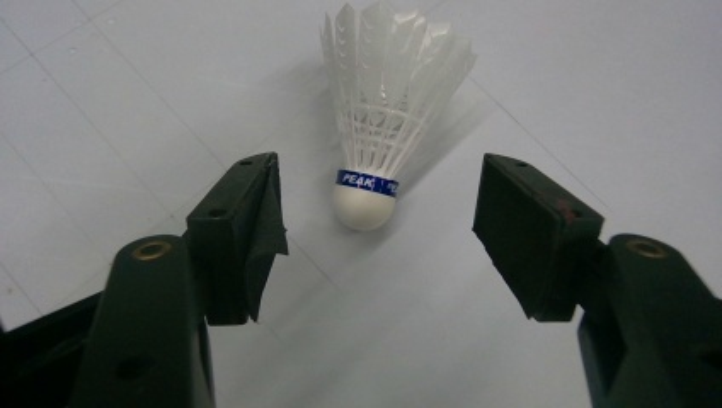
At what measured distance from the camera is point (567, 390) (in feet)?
0.705

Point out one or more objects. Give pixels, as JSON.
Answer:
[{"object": "shuttlecock", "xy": [375, 128]}]
